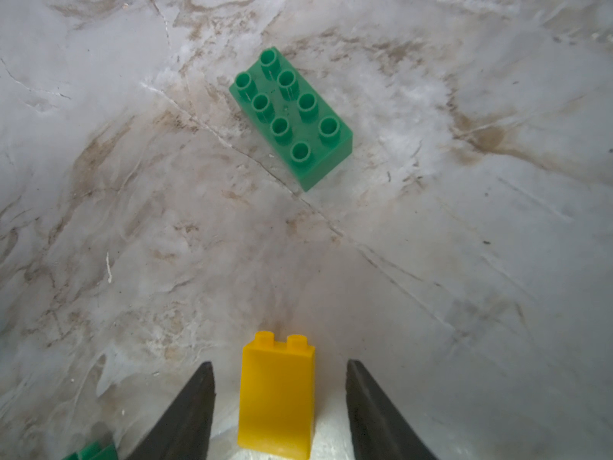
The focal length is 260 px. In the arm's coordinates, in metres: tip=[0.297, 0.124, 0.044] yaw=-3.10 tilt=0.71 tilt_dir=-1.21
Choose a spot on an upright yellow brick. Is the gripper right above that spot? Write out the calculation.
Upright yellow brick: at (277, 399)
Spot straight below the gripper: (293, 363)
Gap right in the image ≈ -0.008 m
Gap up in the image ≈ -0.015 m
Image right, in the arm's axes = (cos(yaw), sin(yaw)) = (cos(-3.10), sin(-3.10)) = (-0.999, -0.042)
Image up, in the arm's axes = (-sin(yaw), cos(yaw)) = (0.042, -0.999)
Move = gap right * image right + gap up * image up = -0.008 * (-0.999, -0.042) + (-0.015) * (0.042, -0.999) = (0.007, 0.015) m
Goal = tip + move = (0.297, 0.124) + (0.007, 0.015) = (0.304, 0.139) m
Distance to move = sqrt(0.007^2 + 0.015^2) = 0.017 m
Lined up (within 0.02 m)? 0.017 < 0.02, so yes
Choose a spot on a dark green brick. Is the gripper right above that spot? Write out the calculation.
Dark green brick: at (294, 117)
Spot straight below the gripper: (293, 363)
Gap right in the image ≈ 0.002 m
Gap up in the image ≈ 0.104 m
Image right, in the arm's axes = (cos(yaw), sin(yaw)) = (cos(-3.10), sin(-3.10)) = (-0.999, -0.042)
Image up, in the arm's axes = (-sin(yaw), cos(yaw)) = (0.042, -0.999)
Move = gap right * image right + gap up * image up = 0.002 * (-0.999, -0.042) + 0.104 * (0.042, -0.999) = (0.002, -0.104) m
Goal = tip + move = (0.297, 0.124) + (0.002, -0.104) = (0.299, 0.020) m
Distance to move = sqrt(0.002^2 + (-0.104)^2) = 0.104 m
Lined up (within 0.02 m)? 0.104 >= 0.02, so no
